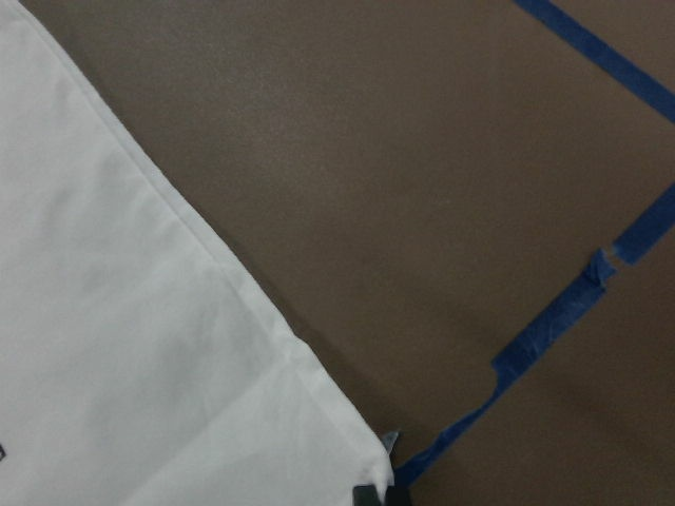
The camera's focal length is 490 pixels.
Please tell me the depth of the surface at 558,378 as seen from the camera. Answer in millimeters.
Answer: around 163 millimeters
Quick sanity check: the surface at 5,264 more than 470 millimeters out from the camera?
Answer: no
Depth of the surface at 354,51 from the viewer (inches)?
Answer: around 8.1 inches
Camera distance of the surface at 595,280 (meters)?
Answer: around 0.170 meters
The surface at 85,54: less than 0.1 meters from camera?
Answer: no
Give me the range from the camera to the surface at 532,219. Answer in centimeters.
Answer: around 17.9 centimeters
